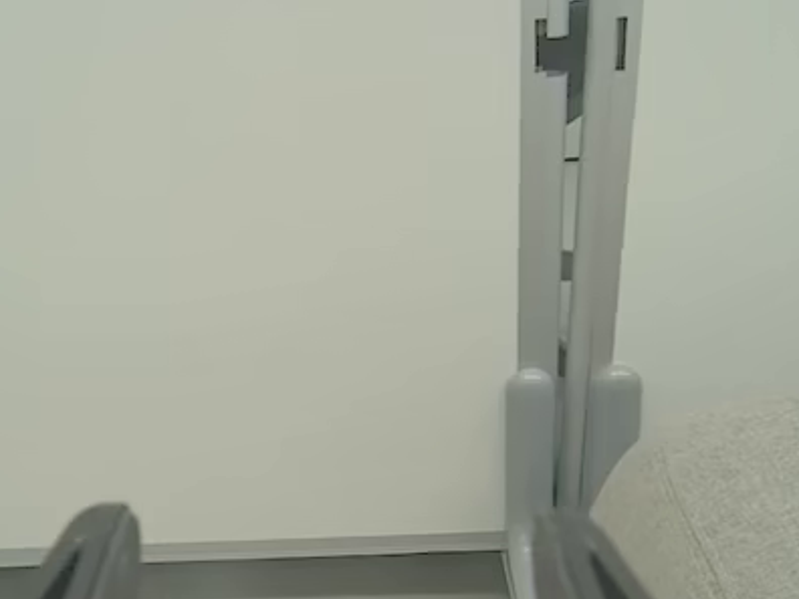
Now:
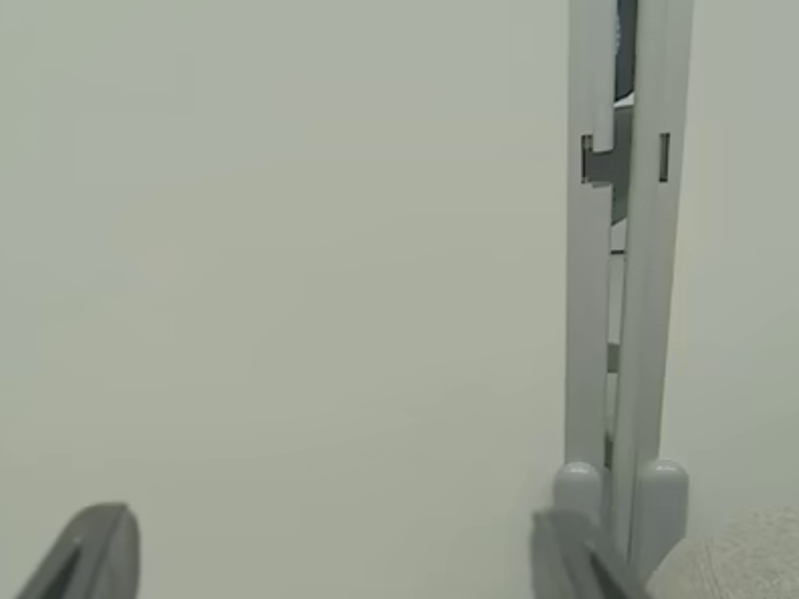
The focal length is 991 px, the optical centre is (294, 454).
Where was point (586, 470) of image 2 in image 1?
[539, 378]
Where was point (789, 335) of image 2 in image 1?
[747, 234]
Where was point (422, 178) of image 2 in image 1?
[369, 69]
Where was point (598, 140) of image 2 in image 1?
[552, 25]
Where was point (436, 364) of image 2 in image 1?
[386, 268]
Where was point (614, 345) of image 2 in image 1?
[567, 252]
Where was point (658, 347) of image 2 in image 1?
[613, 248]
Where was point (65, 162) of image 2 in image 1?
out of view
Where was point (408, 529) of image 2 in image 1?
[359, 440]
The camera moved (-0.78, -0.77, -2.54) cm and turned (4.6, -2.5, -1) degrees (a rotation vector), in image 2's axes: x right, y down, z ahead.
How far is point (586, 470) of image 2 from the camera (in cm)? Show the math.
Same point in image 1: (539, 378)
Lens distortion: small
With the camera's turn undone = (539, 378) rotated by (-4.6, 2.5, 1) degrees = (585, 462)
Parallax in y = 462 - 470 = -8 px, too small to triangulate
Depth by eye ≈ 81.4 cm
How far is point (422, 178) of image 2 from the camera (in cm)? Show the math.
Same point in image 1: (369, 69)
Lens distortion: small
With the camera's turn undone = (369, 69) rotated by (-4.6, 2.5, 1) degrees = (416, 158)
Parallax in y = 158 - 178 = -20 px
Pixels from centre = 158 - 454 = -296 px
Depth = (focal length · move down - pixels from centre · move ahead) / parallax = (991 · (-0.77) - (-296) · (-2.54)) / (-20) = (-763.07 - 751.84) / (-20) = -1514.91 / (-20) = 75.7 cm
